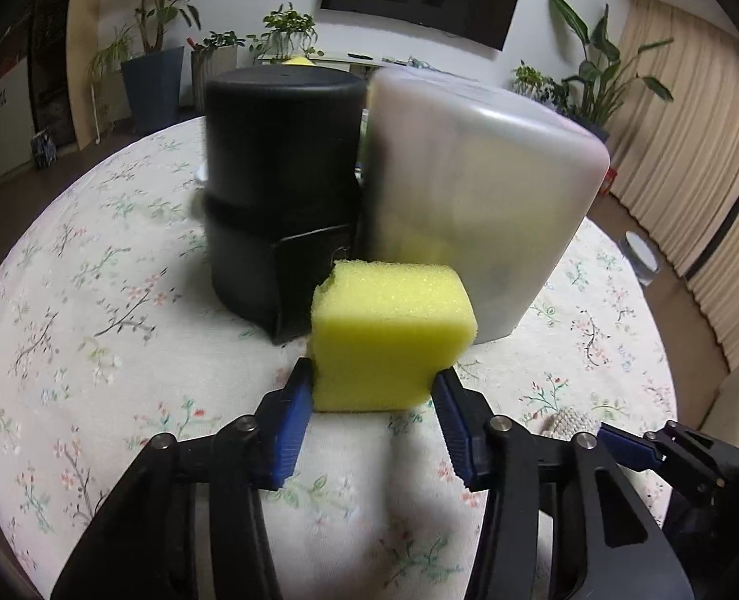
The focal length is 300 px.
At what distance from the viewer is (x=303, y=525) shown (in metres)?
0.095

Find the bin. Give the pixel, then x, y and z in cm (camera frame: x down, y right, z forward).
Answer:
(477, 198), at (-3.3, 3.6, 9.1)

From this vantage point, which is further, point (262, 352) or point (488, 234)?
point (262, 352)

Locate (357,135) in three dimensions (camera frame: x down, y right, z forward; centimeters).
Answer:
(-6.3, -0.5, 10.3)

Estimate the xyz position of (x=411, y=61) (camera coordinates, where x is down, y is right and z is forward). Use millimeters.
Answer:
(-1565, 275, 1501)

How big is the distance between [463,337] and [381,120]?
0.282 feet

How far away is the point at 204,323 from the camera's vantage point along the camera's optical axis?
0.144 metres

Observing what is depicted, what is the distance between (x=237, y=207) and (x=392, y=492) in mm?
134

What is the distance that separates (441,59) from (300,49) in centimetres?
101.0

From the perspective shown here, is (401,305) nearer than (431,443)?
Yes

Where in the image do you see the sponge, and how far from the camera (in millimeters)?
(392, 336), 94 millimeters

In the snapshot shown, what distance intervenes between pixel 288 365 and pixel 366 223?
0.077m

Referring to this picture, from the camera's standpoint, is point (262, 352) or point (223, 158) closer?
point (223, 158)

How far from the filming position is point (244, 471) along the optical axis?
5.9 cm

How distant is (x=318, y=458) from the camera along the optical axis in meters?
0.115

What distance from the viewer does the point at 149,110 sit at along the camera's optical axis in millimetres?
1132

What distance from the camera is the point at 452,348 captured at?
10.0cm

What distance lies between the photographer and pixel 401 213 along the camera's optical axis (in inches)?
4.36

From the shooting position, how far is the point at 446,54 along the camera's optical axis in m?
1.539

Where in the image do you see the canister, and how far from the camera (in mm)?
(282, 193), 101 mm
